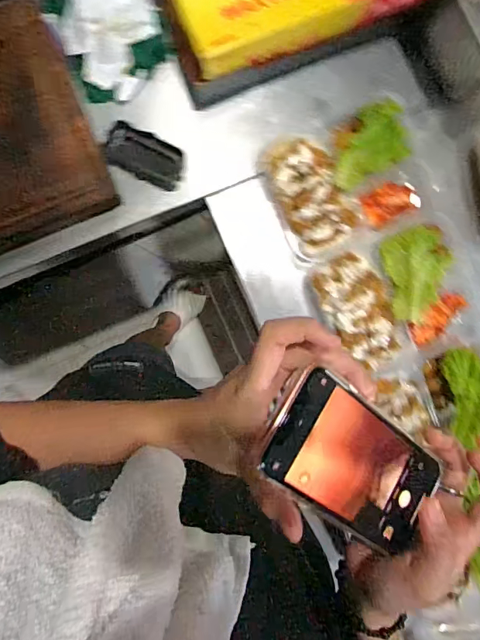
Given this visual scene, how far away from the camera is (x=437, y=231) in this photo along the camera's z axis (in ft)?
1.976

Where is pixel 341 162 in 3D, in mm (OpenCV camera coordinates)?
(134, -207, 592)

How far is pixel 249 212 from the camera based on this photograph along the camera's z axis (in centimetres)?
64.8

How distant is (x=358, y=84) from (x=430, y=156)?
146 mm

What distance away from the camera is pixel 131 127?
59.9 cm

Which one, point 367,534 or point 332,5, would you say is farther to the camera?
point 332,5

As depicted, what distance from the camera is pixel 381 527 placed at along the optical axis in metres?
0.300

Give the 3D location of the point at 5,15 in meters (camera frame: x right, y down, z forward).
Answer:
(-0.301, -0.391, 0.578)

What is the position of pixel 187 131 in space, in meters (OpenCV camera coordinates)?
(-0.073, -0.264, 0.632)

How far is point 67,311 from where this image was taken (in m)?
1.317

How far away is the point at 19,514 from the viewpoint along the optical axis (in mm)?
202

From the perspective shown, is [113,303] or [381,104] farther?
[113,303]

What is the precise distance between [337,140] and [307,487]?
0.477 meters

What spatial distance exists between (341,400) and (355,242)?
1.210 feet

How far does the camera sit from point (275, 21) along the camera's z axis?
0.520 metres

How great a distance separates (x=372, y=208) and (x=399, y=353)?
205 millimetres

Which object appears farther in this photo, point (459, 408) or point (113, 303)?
point (113, 303)

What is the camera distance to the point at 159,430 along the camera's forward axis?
0.313m

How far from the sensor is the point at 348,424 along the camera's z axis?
0.285 metres

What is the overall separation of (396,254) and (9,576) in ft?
1.822

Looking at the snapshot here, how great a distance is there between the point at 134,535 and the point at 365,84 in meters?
0.648

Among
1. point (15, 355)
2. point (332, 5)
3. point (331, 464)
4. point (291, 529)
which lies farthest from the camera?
point (15, 355)

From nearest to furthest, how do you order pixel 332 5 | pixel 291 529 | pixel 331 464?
pixel 291 529 < pixel 331 464 < pixel 332 5
